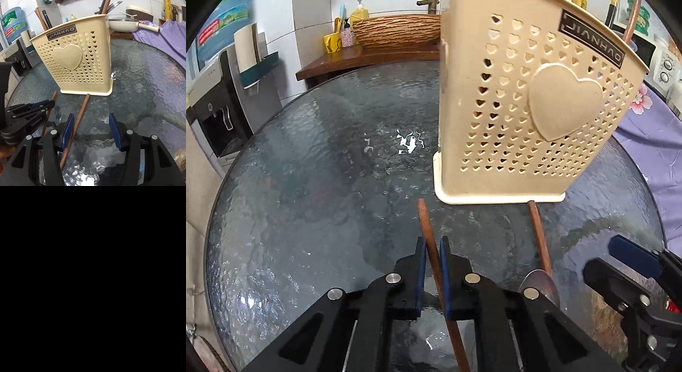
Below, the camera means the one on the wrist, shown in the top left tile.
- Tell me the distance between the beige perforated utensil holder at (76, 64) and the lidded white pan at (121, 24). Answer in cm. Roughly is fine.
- 65 cm
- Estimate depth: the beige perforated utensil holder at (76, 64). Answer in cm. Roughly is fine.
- 14 cm
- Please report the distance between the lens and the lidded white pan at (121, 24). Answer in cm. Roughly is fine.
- 50 cm
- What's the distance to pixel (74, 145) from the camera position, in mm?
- 133 mm
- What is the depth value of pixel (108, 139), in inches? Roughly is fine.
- 5 in
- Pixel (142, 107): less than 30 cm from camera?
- yes
